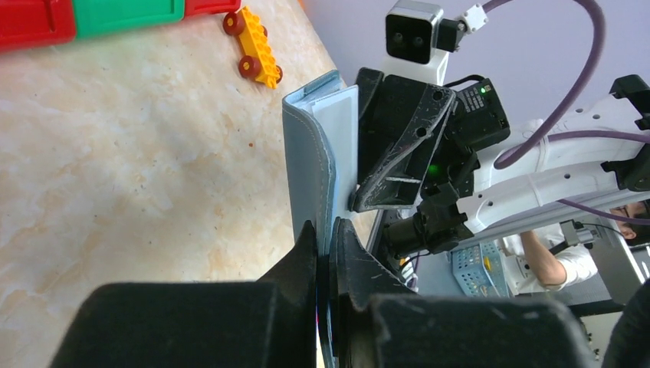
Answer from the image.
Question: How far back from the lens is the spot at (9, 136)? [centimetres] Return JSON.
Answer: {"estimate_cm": 20.4}

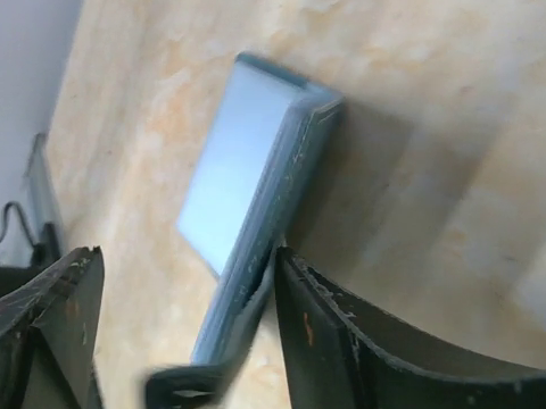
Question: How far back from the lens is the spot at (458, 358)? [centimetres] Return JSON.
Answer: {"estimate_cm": 7.6}

